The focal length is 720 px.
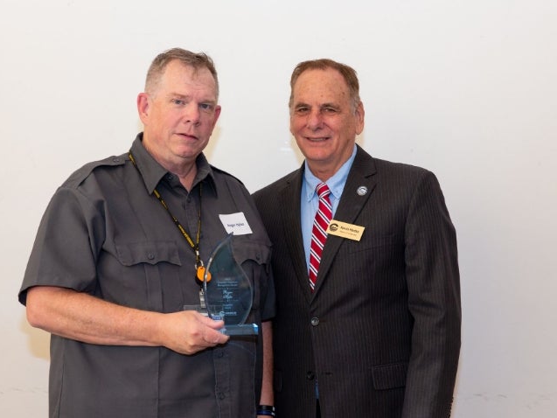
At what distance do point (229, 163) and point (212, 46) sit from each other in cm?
53

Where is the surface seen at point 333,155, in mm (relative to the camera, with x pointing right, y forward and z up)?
(203, 2660, 198)

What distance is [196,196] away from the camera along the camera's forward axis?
2441 mm

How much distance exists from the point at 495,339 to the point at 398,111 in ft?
3.53

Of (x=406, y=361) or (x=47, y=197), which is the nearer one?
(x=406, y=361)

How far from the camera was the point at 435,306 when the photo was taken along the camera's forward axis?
8.02 feet

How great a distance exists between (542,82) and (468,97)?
0.32 meters

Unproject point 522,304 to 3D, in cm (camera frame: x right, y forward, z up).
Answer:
(104, 310, -41)

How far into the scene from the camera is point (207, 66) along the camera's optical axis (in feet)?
7.87

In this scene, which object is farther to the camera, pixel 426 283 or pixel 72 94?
pixel 72 94

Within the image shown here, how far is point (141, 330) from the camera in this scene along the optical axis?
202 cm

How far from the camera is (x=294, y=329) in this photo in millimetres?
2581

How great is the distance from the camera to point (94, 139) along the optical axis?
3.30m

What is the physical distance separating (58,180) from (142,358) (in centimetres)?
143

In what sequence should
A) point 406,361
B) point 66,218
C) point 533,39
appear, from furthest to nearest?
point 533,39, point 406,361, point 66,218

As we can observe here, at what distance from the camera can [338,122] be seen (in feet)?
8.78

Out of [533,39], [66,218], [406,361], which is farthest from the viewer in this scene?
[533,39]

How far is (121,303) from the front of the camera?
2.15 metres

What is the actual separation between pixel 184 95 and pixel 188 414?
3.27 ft

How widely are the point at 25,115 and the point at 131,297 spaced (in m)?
1.49

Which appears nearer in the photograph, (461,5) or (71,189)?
(71,189)

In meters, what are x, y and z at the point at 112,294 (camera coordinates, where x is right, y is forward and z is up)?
(-0.50, 2.16, -0.26)

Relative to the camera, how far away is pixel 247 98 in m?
3.28
